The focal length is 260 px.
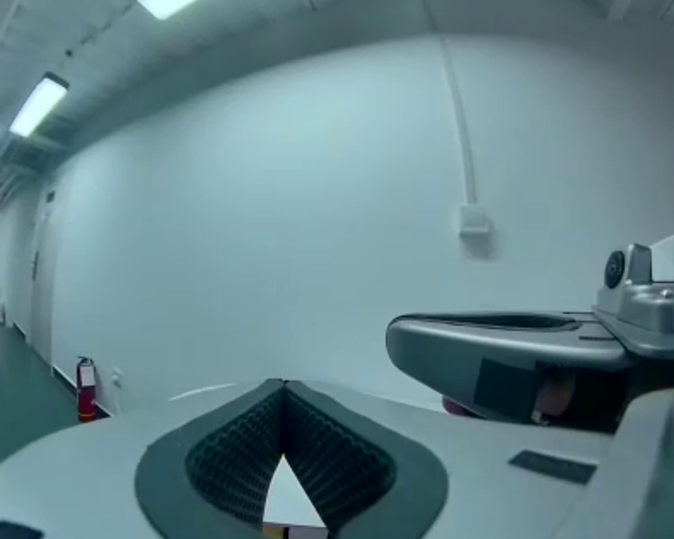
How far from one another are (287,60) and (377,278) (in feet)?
3.672

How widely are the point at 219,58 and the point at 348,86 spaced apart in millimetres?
900

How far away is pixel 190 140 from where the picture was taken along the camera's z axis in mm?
1125

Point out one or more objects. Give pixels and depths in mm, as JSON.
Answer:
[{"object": "plain white wall", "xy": [294, 215], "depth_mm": 952}]

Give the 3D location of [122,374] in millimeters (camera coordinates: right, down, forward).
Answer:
(-1194, 635, 1103)

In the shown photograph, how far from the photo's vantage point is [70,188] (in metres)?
1.464

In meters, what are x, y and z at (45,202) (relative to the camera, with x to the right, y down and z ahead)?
(-3.104, -0.717, 1.636)

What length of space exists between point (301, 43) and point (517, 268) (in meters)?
1.352

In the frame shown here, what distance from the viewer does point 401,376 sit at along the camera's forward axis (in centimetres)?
82.4

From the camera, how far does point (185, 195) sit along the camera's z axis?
1.095 m

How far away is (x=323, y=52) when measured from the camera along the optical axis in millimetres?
986

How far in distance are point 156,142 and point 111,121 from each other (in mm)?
834

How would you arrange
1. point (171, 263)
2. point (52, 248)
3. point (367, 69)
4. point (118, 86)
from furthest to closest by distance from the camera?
point (52, 248) → point (118, 86) → point (171, 263) → point (367, 69)

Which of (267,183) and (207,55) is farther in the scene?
(207,55)

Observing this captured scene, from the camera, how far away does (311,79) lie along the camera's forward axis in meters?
0.988

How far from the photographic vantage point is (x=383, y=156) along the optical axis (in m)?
0.894

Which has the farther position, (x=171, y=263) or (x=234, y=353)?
(x=171, y=263)

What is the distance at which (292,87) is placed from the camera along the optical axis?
1.005m
